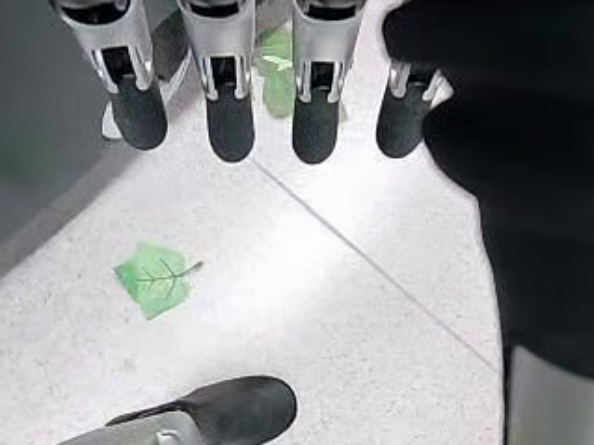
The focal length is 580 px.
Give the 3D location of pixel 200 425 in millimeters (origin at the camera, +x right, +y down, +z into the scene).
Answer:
(-90, 187, 515)

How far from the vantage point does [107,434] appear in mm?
300

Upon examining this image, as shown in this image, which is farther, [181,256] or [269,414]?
[181,256]

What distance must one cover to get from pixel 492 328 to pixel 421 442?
0.15 meters

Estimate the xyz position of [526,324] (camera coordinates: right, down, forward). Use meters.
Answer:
(0.026, 0.012, 0.065)

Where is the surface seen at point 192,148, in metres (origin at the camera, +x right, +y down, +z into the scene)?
(-0.114, -0.079, 0.667)

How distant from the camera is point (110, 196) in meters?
0.64

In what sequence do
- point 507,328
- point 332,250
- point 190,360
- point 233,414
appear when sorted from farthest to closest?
point 332,250, point 190,360, point 233,414, point 507,328

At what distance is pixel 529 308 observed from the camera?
6.4 cm

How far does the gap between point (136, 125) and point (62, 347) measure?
462mm

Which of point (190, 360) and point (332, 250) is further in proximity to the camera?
point (332, 250)

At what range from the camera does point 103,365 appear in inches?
22.33

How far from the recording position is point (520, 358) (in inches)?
2.67

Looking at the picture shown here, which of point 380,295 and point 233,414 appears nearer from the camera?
point 233,414

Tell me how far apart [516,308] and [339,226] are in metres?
0.58

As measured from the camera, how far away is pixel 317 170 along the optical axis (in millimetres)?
672

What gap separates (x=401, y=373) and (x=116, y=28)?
1.699 ft

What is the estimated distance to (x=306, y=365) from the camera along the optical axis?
0.59 metres

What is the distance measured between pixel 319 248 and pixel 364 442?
21.2 centimetres

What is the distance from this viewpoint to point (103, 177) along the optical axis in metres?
0.64

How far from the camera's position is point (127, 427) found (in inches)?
12.10

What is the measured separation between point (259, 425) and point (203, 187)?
26.8 centimetres

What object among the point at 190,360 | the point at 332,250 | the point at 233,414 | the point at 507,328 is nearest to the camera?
the point at 507,328
